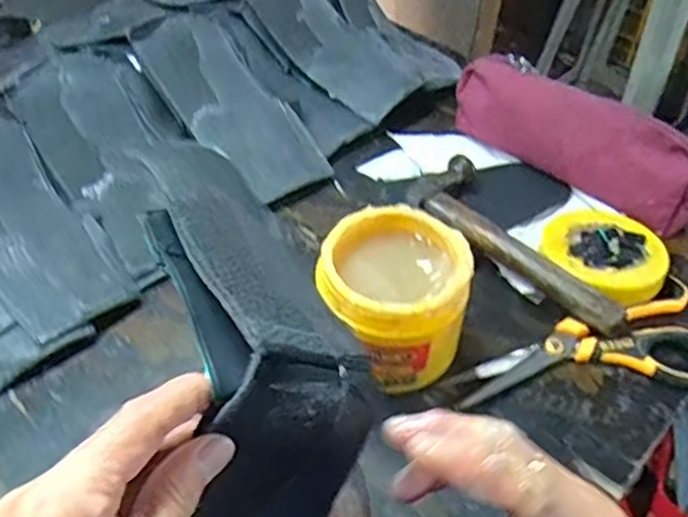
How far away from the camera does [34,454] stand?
0.421 metres

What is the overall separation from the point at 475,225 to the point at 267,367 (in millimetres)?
303

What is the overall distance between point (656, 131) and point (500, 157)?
130 mm

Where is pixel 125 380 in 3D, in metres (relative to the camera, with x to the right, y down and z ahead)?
(-0.142, 0.079, 0.455)

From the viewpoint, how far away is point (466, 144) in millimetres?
631

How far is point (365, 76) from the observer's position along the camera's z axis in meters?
0.652

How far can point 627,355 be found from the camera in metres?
0.471

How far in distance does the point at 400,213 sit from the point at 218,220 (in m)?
0.160

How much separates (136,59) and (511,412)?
416mm

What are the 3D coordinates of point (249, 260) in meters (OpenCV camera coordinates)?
(-0.042, 0.001, 0.313)

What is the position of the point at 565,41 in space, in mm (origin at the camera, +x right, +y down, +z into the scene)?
(648, -634, 2042)

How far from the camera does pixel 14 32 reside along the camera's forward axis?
730mm

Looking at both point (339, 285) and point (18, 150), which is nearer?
point (339, 285)

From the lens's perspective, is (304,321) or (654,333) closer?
(304,321)

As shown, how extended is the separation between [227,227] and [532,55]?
81.17 inches

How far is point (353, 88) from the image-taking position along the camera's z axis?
2.116 feet

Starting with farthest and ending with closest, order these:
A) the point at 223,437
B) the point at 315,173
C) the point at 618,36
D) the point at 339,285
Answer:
the point at 618,36
the point at 315,173
the point at 339,285
the point at 223,437

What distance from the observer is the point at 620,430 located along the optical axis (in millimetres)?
442

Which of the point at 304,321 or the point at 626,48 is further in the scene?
the point at 626,48

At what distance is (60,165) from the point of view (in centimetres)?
53.7

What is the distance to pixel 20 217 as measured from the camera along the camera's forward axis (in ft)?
1.659

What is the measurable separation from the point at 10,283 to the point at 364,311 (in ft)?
0.822

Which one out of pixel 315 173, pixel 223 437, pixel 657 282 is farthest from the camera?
pixel 315 173
